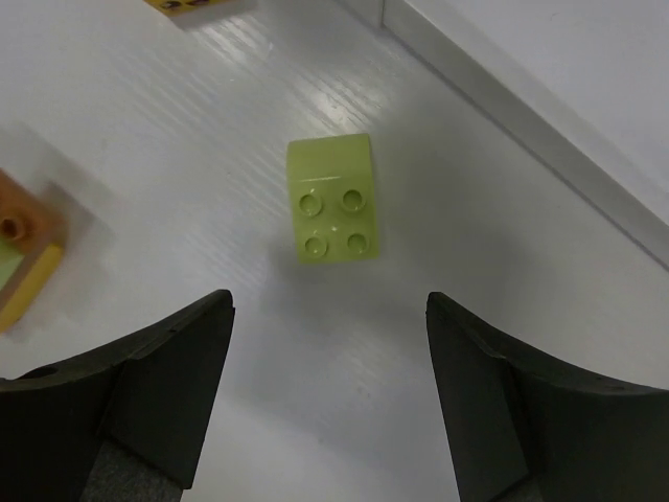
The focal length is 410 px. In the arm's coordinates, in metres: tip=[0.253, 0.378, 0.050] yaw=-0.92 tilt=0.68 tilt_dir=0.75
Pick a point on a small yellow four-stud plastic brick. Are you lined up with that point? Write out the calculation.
Small yellow four-stud plastic brick: pixel (330, 183)
Going straight down, the gripper lands at: (336, 279)
Gap right in the image ≈ 0.000 m
Gap up in the image ≈ 0.041 m
Image right, in the arm's axes = (cos(yaw), sin(yaw)) = (cos(-0.92), sin(-0.92)) = (0.606, -0.796)
Image up, in the arm's axes = (-sin(yaw), cos(yaw)) = (0.796, 0.606)
Move = gap right × image right + gap up × image up = 0.000 × (0.606, -0.796) + 0.041 × (0.796, 0.606) = (0.033, 0.025) m
New position = tip + move = (0.253, 0.378) + (0.033, 0.025) = (0.286, 0.403) m
Distance to move = √(0.033² + 0.025²) = 0.041 m
Lined up (within 0.02 m)? 0.041 ≥ 0.02, so no
